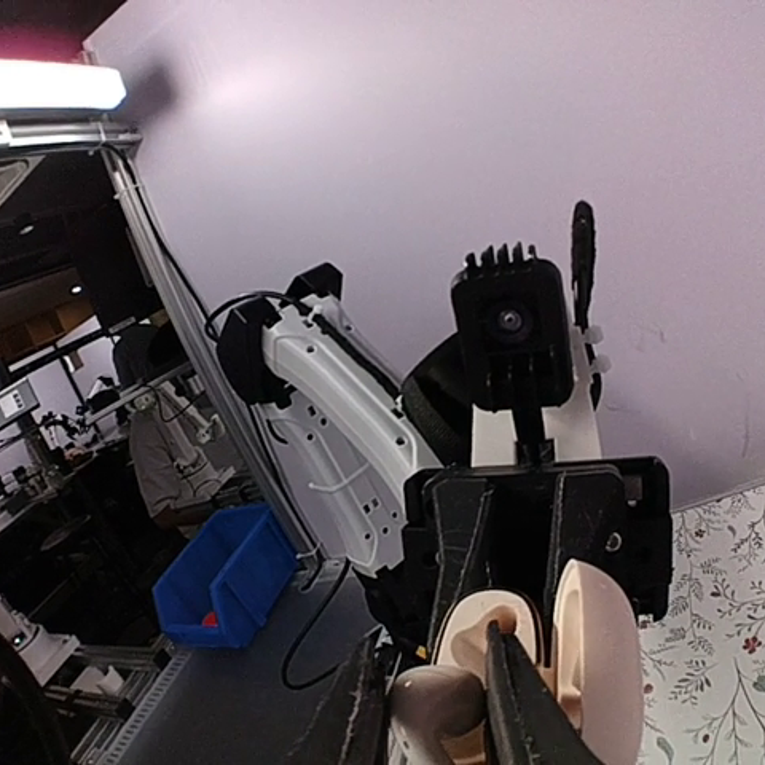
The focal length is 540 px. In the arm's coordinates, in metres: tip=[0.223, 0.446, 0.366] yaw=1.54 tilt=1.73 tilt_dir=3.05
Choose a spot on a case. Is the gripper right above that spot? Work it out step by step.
Case: at (593, 646)
Spot straight below the gripper: (434, 657)
Offset right in the picture ≈ 0.028 m
Offset up in the picture ≈ -0.004 m
Picture right, in the arm's axes = (cos(yaw), sin(yaw)) = (cos(1.54), sin(1.54)) = (0.031, 1.000)
Picture up, in the arm's axes = (-sin(yaw), cos(yaw)) = (-1.000, 0.031)
Move = offset right × picture right + offset up × picture up = 0.028 × (0.031, 1.000) + (-0.004) × (-1.000, 0.031) = (0.005, 0.028) m
New position = tip + move = (0.223, 0.446) + (0.005, 0.028) = (0.228, 0.474) m
Length of the move = √(0.005² + 0.028²) = 0.028 m
Lined up (within 0.02 m)? 0.028 ≥ 0.02, so no
